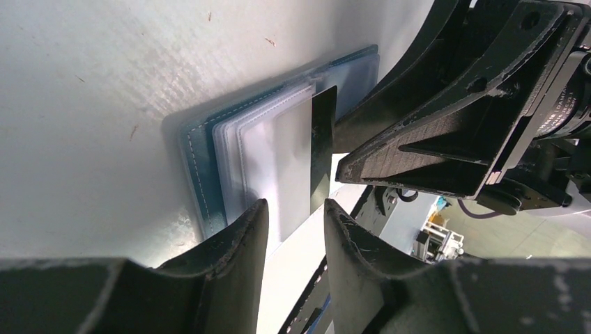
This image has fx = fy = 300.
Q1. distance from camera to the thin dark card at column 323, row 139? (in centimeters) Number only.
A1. 18.1

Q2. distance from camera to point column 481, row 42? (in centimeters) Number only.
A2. 17.0

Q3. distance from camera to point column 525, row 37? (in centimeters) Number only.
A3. 13.3

